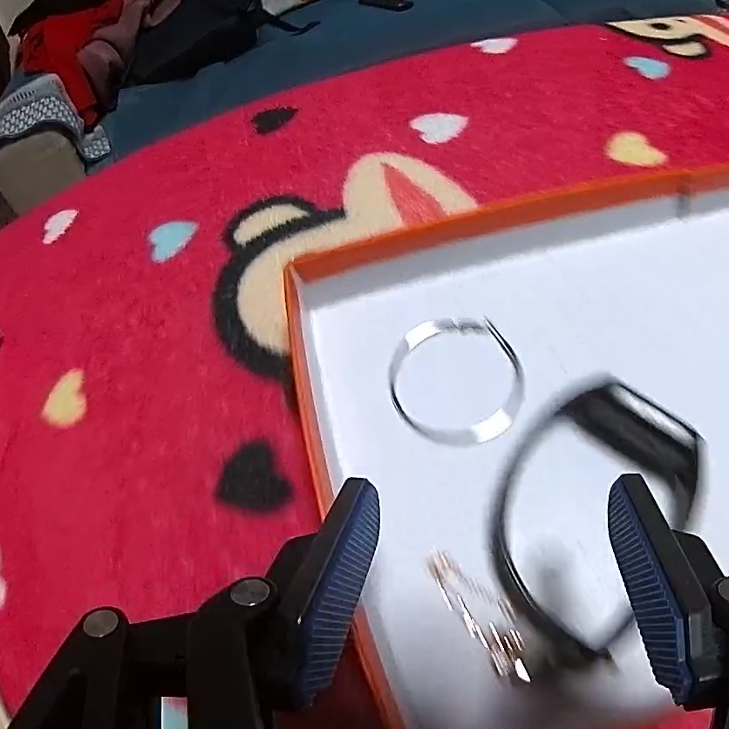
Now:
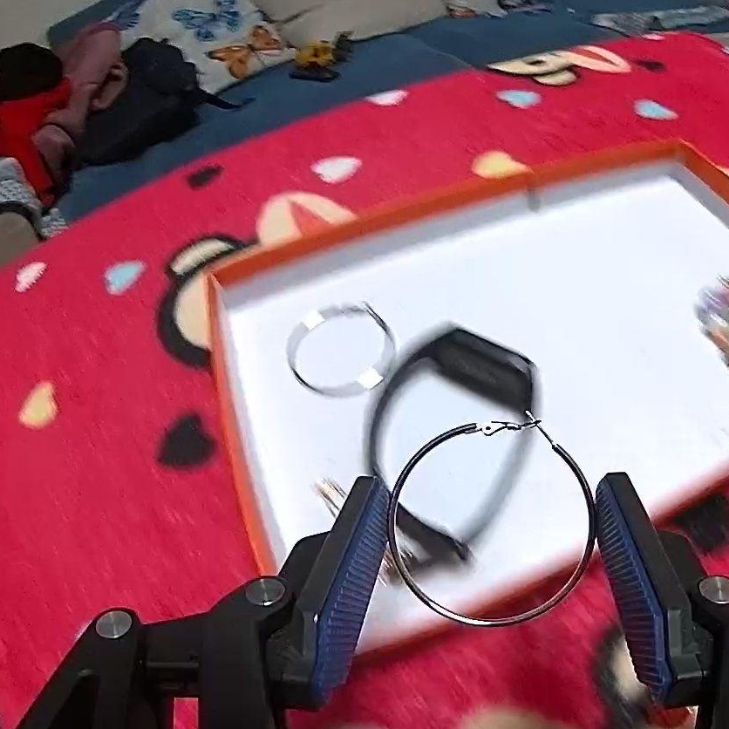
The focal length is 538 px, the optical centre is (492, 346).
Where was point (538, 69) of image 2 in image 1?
[664, 34]
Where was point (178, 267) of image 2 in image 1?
[241, 236]
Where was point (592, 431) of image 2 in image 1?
out of view
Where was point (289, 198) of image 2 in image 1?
[383, 160]
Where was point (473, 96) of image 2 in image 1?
[597, 58]
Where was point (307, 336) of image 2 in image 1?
[410, 354]
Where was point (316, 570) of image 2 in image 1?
on the gripper
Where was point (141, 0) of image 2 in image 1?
out of view
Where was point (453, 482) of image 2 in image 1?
[591, 568]
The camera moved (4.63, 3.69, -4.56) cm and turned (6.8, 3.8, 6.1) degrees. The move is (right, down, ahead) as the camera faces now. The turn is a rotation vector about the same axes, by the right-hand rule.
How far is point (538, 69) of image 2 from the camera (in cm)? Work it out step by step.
Match in image 1: (664, 34)
Lens distortion: too large to triangulate
Estimated depth ≈ 44.7 cm
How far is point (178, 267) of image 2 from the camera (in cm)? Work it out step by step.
Match in image 1: (241, 236)
Lens distortion: too large to triangulate
Estimated depth ≈ 28.8 cm
